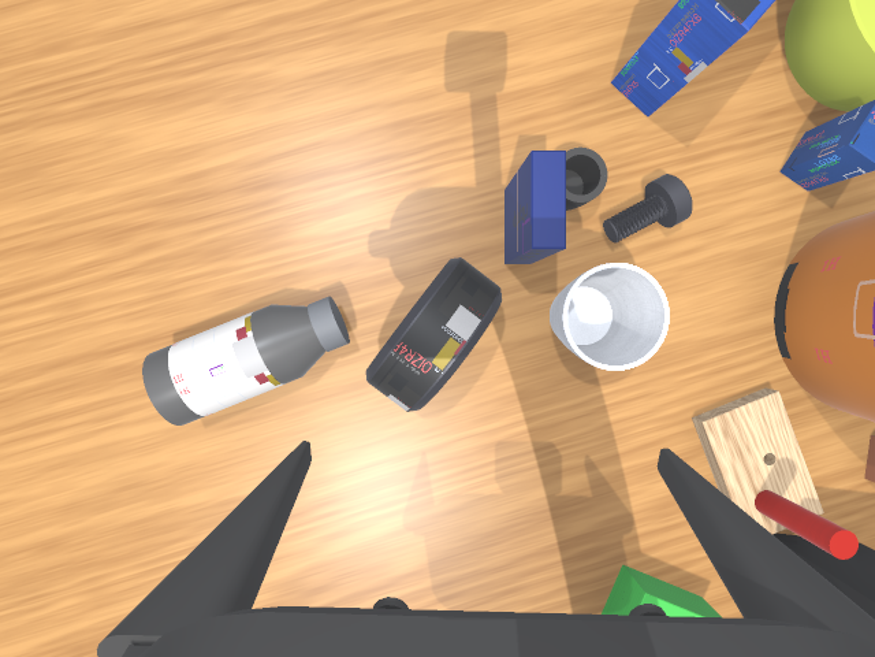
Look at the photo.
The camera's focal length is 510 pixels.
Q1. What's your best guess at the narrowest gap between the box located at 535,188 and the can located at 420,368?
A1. 19 mm

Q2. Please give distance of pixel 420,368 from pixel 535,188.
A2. 102 mm

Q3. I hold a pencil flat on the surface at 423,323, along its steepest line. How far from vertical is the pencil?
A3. 88 degrees

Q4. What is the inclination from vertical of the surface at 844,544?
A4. 90 degrees

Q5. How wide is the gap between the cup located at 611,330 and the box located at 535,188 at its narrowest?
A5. 17 mm

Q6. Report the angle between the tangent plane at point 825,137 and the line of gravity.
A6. 0 degrees

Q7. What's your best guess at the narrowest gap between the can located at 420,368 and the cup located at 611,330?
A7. 31 mm

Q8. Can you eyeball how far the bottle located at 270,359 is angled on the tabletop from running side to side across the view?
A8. 22 degrees

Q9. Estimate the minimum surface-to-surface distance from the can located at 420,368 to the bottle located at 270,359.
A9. 18 mm

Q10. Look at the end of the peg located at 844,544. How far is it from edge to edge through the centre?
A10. 15 mm

